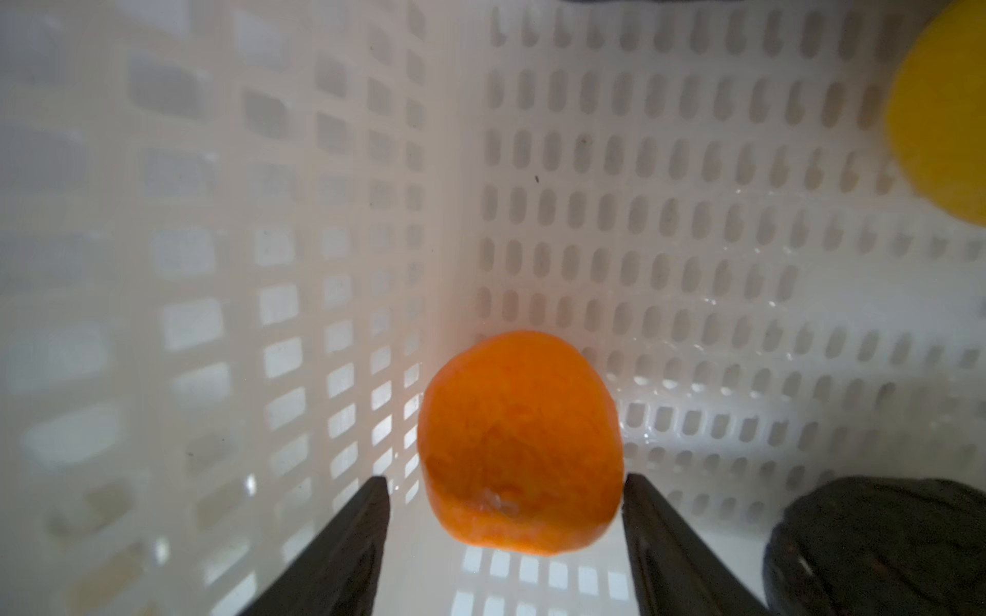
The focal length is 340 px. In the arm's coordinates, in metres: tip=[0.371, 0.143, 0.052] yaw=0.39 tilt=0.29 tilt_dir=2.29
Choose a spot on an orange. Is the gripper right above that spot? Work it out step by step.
Orange: at (518, 426)
Spot straight below the gripper: (502, 495)
Offset right in the image: about 0.004 m
Offset up in the image: about 0.024 m
Image right, in the arm's axes = (cos(yaw), sin(yaw)) = (cos(0.39), sin(0.39)) = (0.925, 0.380)
Image up, in the arm's axes = (-sin(yaw), cos(yaw)) = (-0.380, 0.925)
Move = offset right * image right + offset up * image up = 0.004 * (0.925, 0.380) + 0.024 * (-0.380, 0.925) = (-0.005, 0.024) m
New position = tip + move = (0.371, 0.143) + (-0.005, 0.024) = (0.366, 0.167) m
Length of the move = sqrt((-0.005)^2 + 0.024^2) = 0.025 m
Lined up (within 0.02 m)? 0.025 >= 0.02, so no
